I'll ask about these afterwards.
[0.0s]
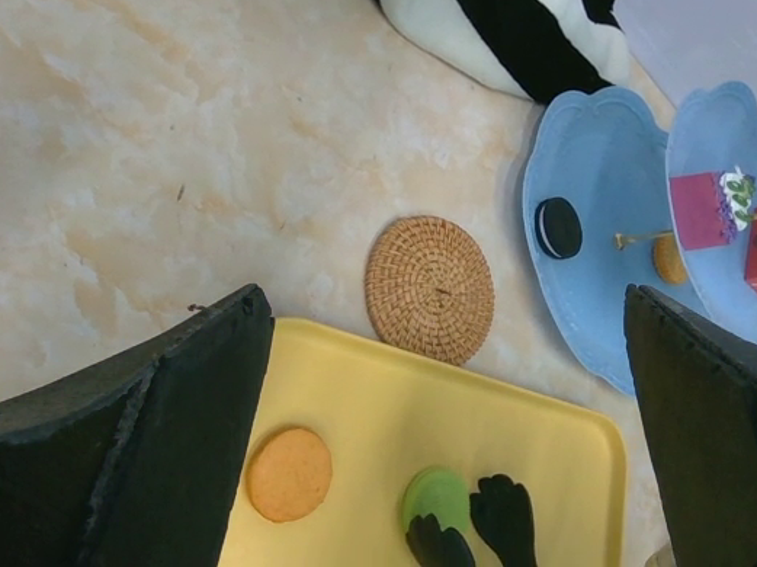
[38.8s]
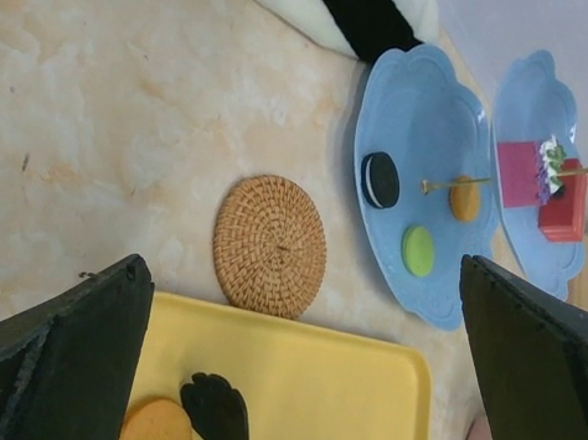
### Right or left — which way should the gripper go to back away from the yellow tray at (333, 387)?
left

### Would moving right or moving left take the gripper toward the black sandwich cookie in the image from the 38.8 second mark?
right

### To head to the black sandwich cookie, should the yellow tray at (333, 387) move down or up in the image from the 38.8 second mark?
up

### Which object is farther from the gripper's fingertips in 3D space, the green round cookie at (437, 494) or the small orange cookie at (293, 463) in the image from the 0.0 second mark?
green round cookie

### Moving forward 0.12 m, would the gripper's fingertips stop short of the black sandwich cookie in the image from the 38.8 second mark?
Yep

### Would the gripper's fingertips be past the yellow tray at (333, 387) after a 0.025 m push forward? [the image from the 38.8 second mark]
Nope

